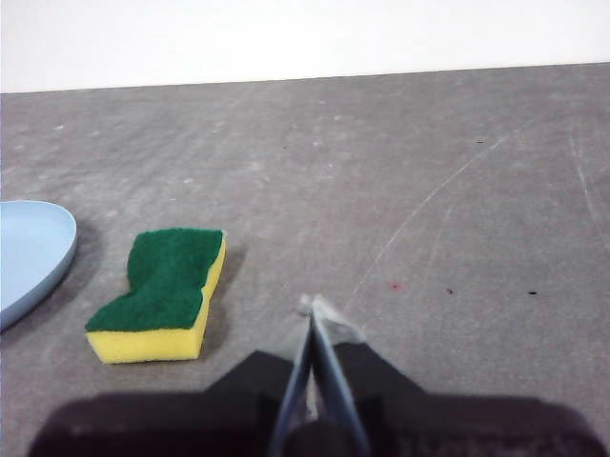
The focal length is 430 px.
Relative to my fingertips, how far to the side is the sponge at 164,292, in cm? No need to be exact. Number only. Positive means left.
=> 10
What is the remaining forward travel for the fingers to reach the sponge at 164,292, in cm? No need to be exact. Number only.
=> 13
